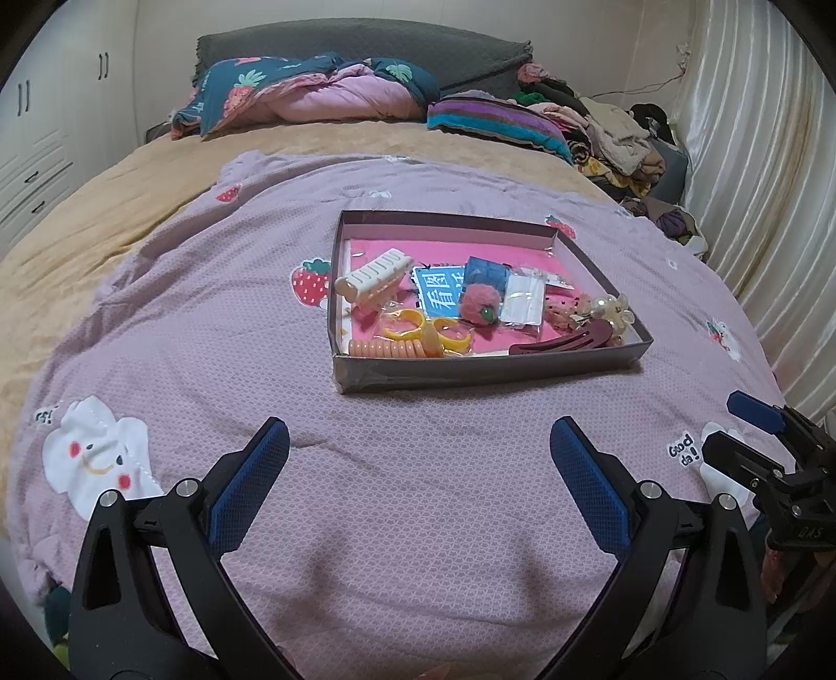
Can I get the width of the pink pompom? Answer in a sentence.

To grasp the pink pompom, the gripper must open about 35 mm.

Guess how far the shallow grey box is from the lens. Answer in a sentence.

Along the camera's viewing axis, the shallow grey box is 212 mm out.

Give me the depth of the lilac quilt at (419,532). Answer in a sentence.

The lilac quilt sits 163 mm from the camera.

